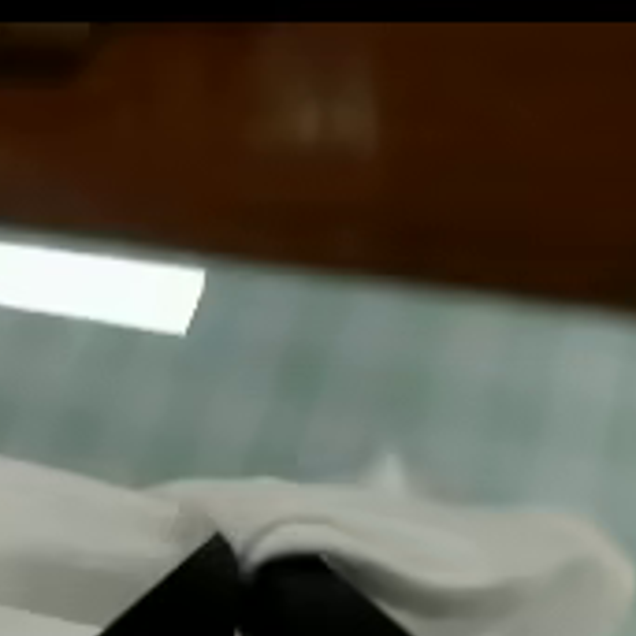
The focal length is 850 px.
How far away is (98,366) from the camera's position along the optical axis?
0.67 metres

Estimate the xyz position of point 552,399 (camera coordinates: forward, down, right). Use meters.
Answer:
(0.597, 0.057, 0.159)

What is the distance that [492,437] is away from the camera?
58.9 cm

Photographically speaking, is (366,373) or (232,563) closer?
(232,563)

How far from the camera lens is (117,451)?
0.62 meters

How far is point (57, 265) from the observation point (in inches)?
29.03

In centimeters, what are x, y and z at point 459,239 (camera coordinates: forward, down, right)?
(66.9, -5.9, 10.7)

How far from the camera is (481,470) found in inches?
22.75

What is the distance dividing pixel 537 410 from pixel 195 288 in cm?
28.5

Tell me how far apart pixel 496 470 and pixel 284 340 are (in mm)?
185

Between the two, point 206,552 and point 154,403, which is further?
point 154,403

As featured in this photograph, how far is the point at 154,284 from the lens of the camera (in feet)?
2.32

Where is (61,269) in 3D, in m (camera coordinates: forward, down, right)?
(0.734, -0.043, -0.224)

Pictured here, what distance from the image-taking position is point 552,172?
2.200 feet

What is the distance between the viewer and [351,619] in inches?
5.42

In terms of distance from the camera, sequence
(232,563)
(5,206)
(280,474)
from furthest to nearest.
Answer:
(5,206) → (280,474) → (232,563)

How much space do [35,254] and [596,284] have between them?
0.47m

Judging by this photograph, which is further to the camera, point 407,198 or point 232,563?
point 407,198

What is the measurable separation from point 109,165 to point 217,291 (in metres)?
0.17

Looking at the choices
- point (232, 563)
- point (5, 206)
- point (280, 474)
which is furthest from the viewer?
point (5, 206)

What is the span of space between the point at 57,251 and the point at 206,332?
0.586ft

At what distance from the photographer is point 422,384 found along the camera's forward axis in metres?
0.62

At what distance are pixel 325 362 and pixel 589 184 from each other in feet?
0.77
